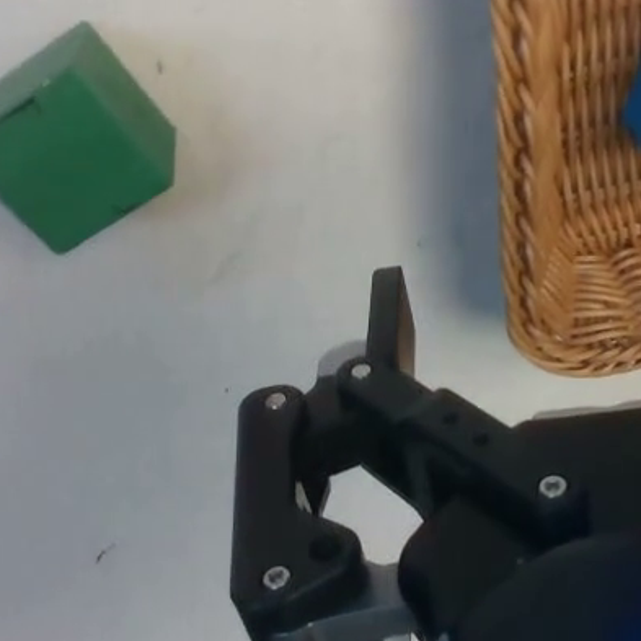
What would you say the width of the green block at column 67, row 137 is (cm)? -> Around 6.3 cm
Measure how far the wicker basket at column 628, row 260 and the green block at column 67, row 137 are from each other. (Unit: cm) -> Around 22.7 cm
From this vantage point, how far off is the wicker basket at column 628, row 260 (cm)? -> Around 42.5 cm
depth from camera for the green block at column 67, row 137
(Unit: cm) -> Around 32.3 cm
